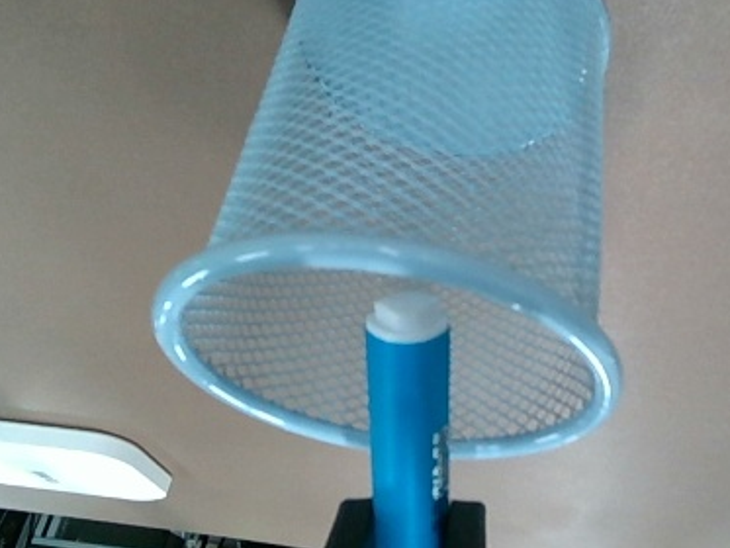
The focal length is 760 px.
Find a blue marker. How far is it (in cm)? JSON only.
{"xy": [408, 327], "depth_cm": 12.5}
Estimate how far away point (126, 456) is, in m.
0.540
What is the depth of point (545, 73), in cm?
14.3
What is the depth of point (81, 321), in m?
0.369
